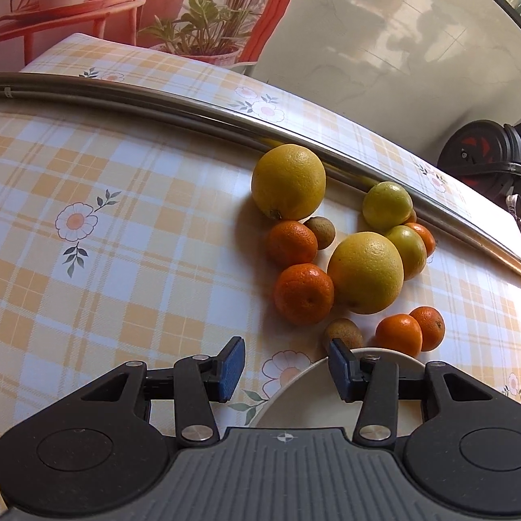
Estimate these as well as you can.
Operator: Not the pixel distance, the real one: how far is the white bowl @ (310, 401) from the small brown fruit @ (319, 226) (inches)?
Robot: 4.9 in
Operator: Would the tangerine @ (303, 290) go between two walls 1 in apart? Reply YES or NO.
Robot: NO
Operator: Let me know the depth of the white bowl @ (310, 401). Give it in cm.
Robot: 16.3 cm
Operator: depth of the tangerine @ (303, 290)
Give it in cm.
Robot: 18.5 cm
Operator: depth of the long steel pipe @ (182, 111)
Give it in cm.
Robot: 22.3 cm
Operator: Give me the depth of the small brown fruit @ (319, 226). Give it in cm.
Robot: 22.1 cm
